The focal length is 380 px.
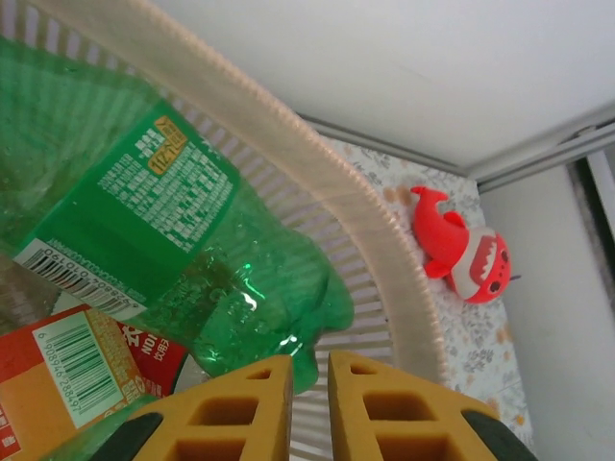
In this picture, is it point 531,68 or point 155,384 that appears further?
point 531,68

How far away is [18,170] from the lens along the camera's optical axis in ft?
0.29

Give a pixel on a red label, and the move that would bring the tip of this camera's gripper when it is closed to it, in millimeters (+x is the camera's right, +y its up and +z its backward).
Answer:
(67,376), offset (-74, -9, -21)

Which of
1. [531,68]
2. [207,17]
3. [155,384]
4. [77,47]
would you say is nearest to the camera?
[77,47]

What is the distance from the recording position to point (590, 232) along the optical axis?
2.489 ft

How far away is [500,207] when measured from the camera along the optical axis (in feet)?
2.96

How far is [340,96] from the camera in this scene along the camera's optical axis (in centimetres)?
57.4

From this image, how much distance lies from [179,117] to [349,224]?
71mm

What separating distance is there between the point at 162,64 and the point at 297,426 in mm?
146

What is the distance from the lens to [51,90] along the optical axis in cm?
8.9

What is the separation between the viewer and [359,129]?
670mm

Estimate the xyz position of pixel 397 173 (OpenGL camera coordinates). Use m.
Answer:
(0.165, 0.101, -0.664)

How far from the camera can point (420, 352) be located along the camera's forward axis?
13.5 centimetres

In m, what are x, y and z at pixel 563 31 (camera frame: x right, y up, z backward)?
(0.338, 0.259, -0.487)

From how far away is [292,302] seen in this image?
0.399 ft

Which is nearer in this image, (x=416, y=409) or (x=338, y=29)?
(x=416, y=409)

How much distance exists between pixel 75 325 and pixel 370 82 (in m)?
0.52

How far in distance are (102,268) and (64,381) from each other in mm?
49
